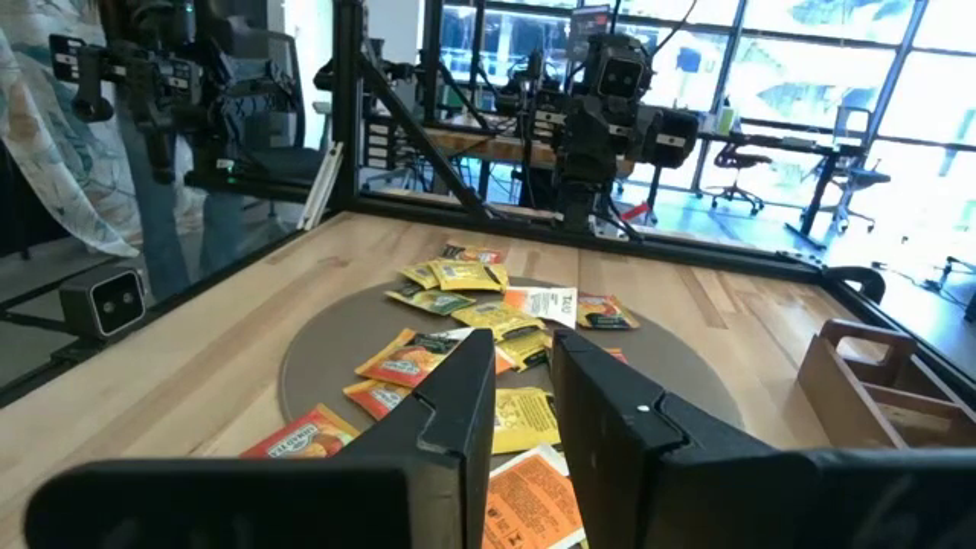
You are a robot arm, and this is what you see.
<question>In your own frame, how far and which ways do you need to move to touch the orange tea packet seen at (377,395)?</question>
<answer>It needs 90 mm left, 156 mm down and 213 mm forward.</answer>
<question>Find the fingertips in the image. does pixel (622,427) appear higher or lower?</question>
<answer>Pixel (622,427) is lower in the image.</answer>
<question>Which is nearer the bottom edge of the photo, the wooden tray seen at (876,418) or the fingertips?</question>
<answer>The wooden tray seen at (876,418) is nearer the bottom of the photo than the fingertips.</answer>
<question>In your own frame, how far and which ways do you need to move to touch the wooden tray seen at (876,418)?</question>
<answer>It needs 254 mm right, 153 mm down and 181 mm forward.</answer>
